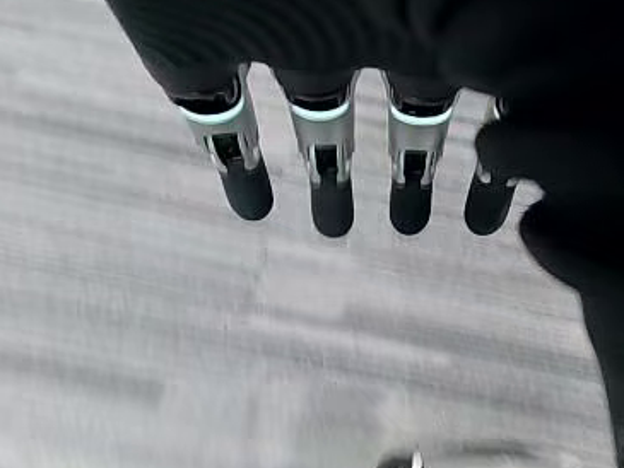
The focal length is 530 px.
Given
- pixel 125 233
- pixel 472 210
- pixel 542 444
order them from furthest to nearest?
1. pixel 125 233
2. pixel 542 444
3. pixel 472 210

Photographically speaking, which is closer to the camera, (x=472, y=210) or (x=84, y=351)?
(x=472, y=210)

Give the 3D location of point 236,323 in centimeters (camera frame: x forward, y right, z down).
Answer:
(61.8, -8.7, 10.4)

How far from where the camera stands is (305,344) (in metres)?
0.61

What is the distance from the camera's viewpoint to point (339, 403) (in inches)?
22.69

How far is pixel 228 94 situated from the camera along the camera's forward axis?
0.13 m

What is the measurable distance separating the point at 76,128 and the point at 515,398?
0.63m

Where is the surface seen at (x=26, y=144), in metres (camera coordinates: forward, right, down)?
(0.725, -0.346, -0.103)

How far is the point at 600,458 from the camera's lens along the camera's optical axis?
0.54 metres

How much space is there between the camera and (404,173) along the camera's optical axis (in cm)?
17.5

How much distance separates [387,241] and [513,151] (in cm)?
59.1

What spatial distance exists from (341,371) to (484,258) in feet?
0.75

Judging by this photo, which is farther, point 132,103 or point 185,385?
point 132,103

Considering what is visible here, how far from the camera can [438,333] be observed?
0.61 meters

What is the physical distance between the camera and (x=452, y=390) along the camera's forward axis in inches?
22.79

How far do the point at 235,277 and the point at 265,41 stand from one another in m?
0.57

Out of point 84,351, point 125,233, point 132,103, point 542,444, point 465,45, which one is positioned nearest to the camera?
point 465,45

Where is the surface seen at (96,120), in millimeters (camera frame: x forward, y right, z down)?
(741, -267, -136)

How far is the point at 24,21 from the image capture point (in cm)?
81.4

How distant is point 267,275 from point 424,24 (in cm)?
58.2

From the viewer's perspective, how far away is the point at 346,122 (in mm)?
154

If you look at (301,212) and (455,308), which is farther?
(301,212)

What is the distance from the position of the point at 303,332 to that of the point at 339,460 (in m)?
0.15
